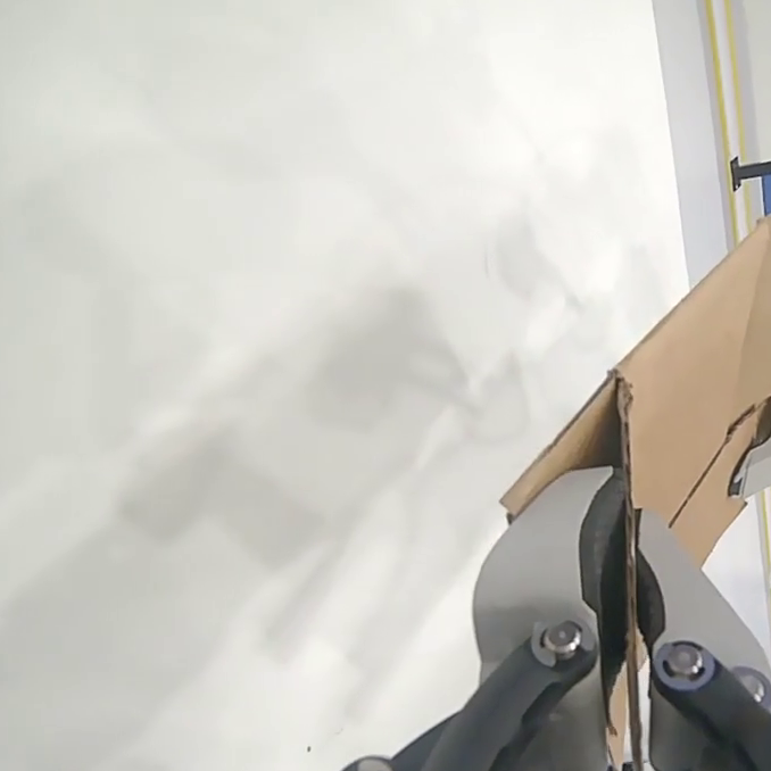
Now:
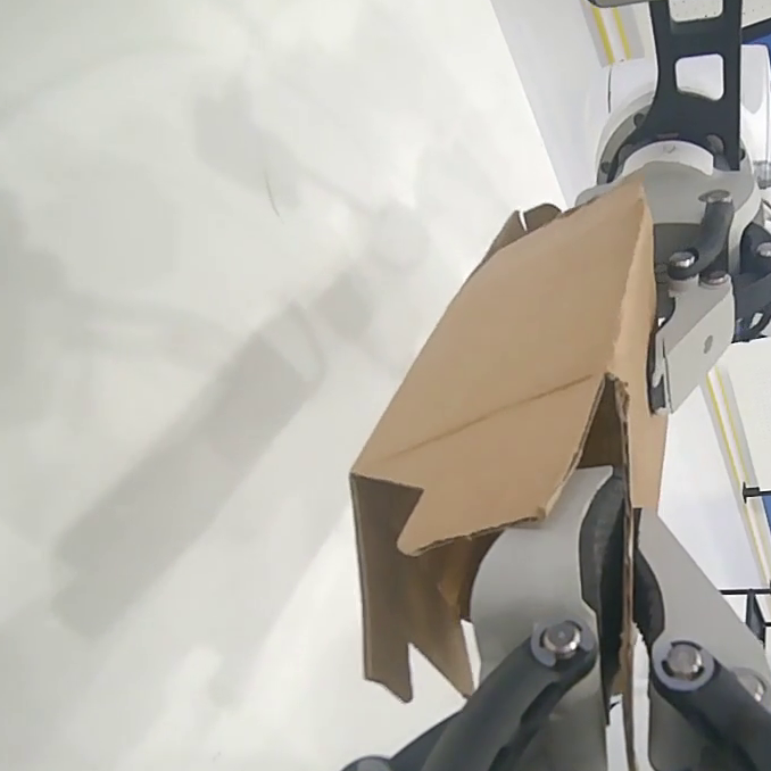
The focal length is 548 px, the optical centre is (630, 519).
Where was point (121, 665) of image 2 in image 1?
[283, 636]
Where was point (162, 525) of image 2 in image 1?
[341, 521]
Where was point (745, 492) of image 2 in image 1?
out of view
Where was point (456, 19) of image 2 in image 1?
[634, 125]
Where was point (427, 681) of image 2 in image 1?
hidden
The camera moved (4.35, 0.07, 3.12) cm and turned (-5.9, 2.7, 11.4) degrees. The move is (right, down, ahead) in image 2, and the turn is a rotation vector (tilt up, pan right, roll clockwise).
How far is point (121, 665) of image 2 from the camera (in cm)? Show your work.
Same point in image 1: (283, 636)
Lens distortion: too large to triangulate
Depth ≈ 19.1 cm
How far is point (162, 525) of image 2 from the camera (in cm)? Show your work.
Same point in image 1: (341, 521)
Lens distortion: too large to triangulate
Depth ≈ 20.8 cm
